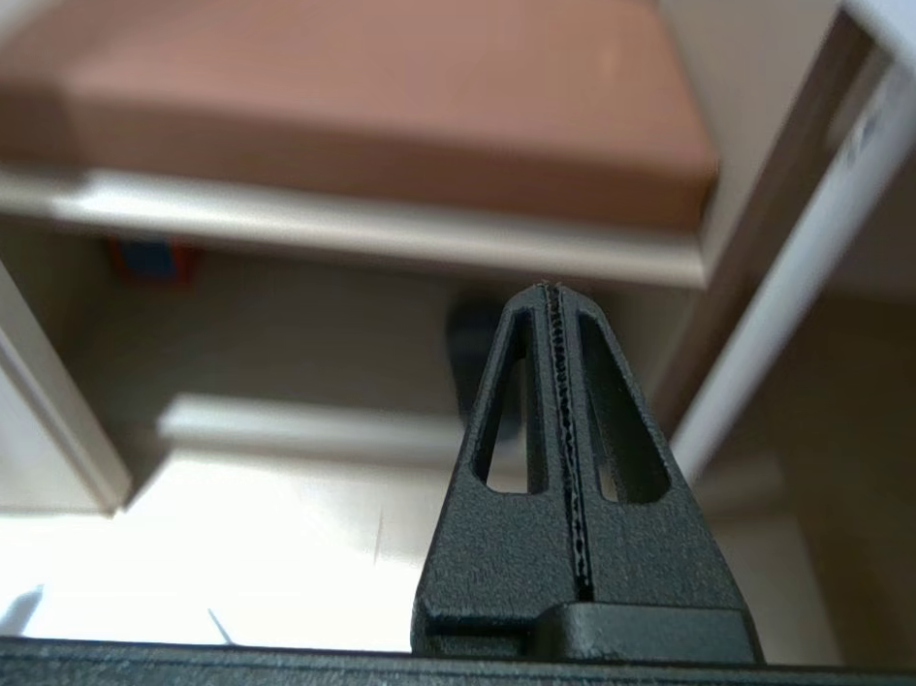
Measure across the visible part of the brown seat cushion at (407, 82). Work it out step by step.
Actual span ≈ 63.6 cm
Opposite edges: (2, 41), (698, 112)
Apparent span = √((698 - 2)² + (112 - 41)²) = 700 px
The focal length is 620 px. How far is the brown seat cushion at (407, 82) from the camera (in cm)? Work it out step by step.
Depth = focal length · actual span / apparent span = 620 · 63.6 / 700 = 56.3 cm
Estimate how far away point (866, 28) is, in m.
0.41
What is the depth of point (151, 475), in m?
0.81
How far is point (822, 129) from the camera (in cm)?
46.9
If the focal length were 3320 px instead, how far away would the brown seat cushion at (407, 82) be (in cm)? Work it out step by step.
Depth = focal length · actual span / apparent span = 3320 · 63.6 / 700 = 301.6 cm
